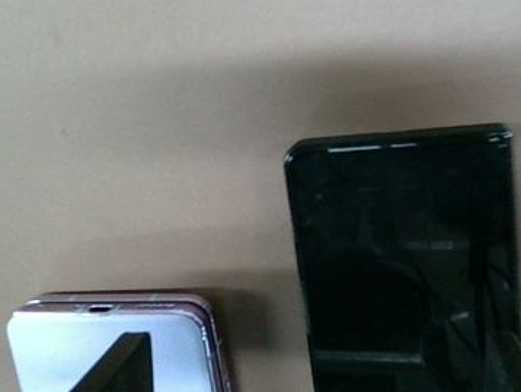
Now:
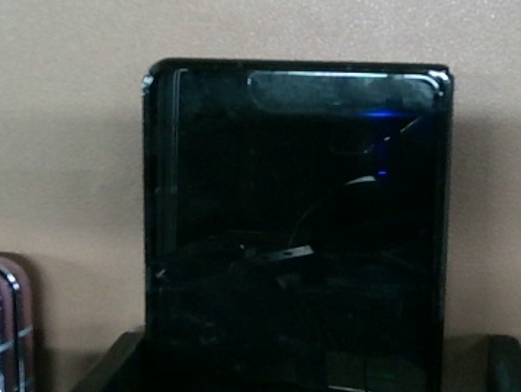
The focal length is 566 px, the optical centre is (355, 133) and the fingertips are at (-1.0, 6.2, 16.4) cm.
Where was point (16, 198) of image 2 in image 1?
[198, 250]
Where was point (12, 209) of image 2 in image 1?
[196, 258]
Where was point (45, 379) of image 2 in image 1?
[234, 367]
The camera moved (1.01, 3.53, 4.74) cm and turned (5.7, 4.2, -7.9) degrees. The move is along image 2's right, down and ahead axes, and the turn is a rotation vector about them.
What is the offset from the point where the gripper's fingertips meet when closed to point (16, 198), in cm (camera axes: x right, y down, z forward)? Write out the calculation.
Match in image 1: (198, 250)
Lens distortion: small
With the camera's turn undone = (198, 250) rotated by (-5.7, -4.2, 7.9) degrees = (128, 287)
Shift in x = 128 - 16 = 112 px
Pixels from centre = 128 - 355 = -227 px
Depth = (focal length * move right - pixels from centre * move ahead) / shift = (566 * 1.01 - (-227) * 4.74) / 112 = (571.66 - (-1075.98)) / 112 = 1647.64 / 112 = 14.7 cm
Right of the camera = (x - centre x) * depth / focal length = (16 - 355) * 14.7 / 566 = -8.8 cm
Down from the camera = (y - centre y) * depth / focal length = (198 - 133) * 14.7 / 566 = 1.7 cm
Offset = (right, down, depth) - fingertips = (-8.8, 1.7, 14.7) - (-1.0, 6.2, 16.4) = (-7.8, -4.5, -1.7) cm
Would the fingertips close on that exact spot? no
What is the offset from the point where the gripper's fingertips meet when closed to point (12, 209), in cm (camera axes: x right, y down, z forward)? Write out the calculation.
Match in image 1: (196, 258)
Lens distortion: small
With the camera's turn undone = (196, 258) rotated by (-5.7, -4.2, 7.9) degrees = (125, 295)
Shift in x = 125 - 12 = 113 px
Pixels from centre = 125 - 355 = -230 px
Depth = (focal length * move right - pixels from centre * move ahead) / shift = (566 * 1.01 - (-230) * 4.74) / 113 = (571.66 - (-1090.2)) / 113 = 1661.86 / 113 = 14.7 cm
Right of the camera = (x - centre x) * depth / focal length = (12 - 355) * 14.7 / 566 = -8.9 cm
Down from the camera = (y - centre y) * depth / focal length = (209 - 133) * 14.7 / 566 = 2.0 cm
Offset = (right, down, depth) - fingertips = (-8.9, 2.0, 14.7) - (-1.0, 6.2, 16.4) = (-7.9, -4.2, -1.7) cm
Would the fingertips close on that exact spot? no
